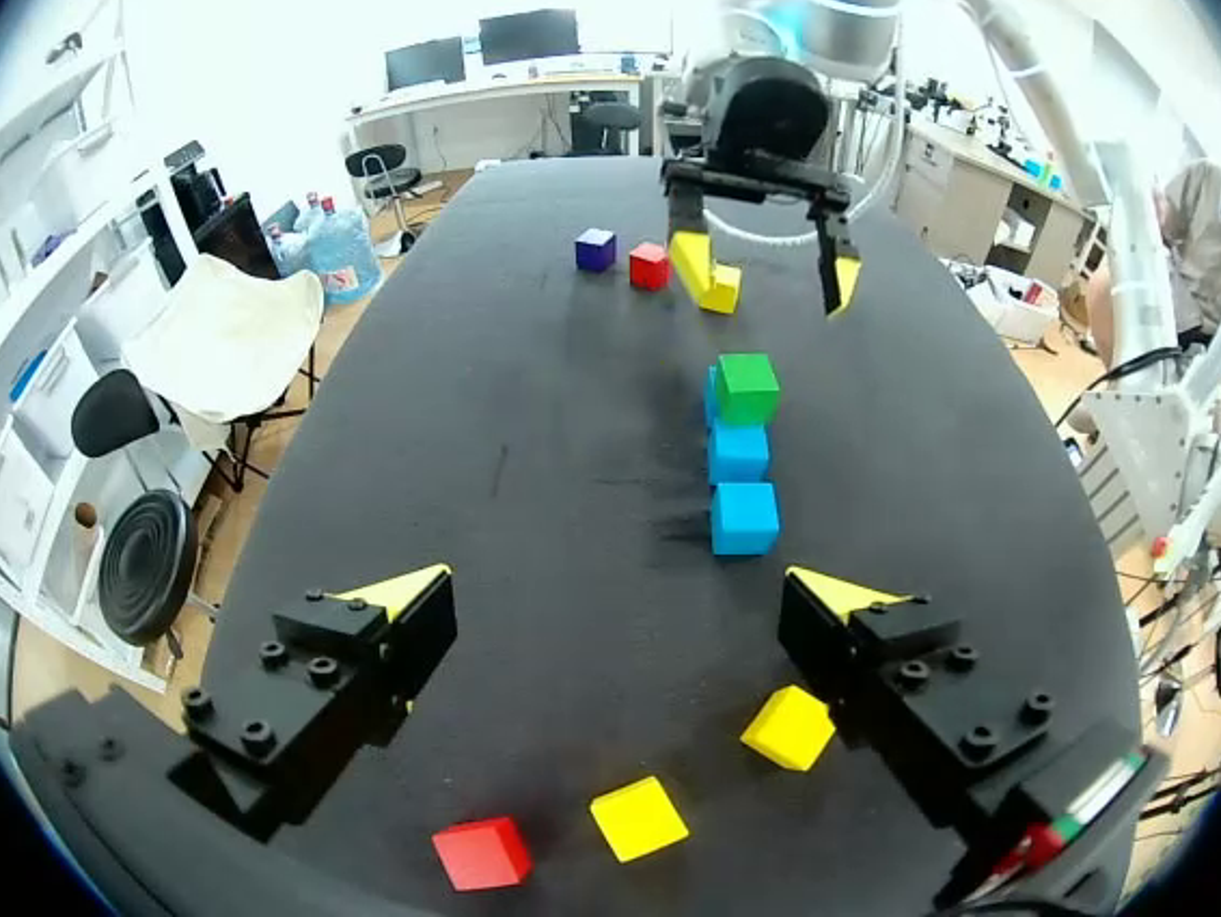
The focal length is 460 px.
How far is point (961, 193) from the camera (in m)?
1.361
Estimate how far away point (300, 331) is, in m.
1.029
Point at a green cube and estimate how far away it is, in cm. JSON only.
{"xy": [747, 382], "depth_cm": 24.4}
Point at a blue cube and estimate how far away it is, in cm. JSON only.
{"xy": [747, 527], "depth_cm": 21.8}
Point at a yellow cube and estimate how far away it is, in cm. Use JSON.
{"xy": [790, 732], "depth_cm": 14.7}
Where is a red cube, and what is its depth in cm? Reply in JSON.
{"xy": [650, 270], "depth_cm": 39.7}
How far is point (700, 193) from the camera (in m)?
0.268
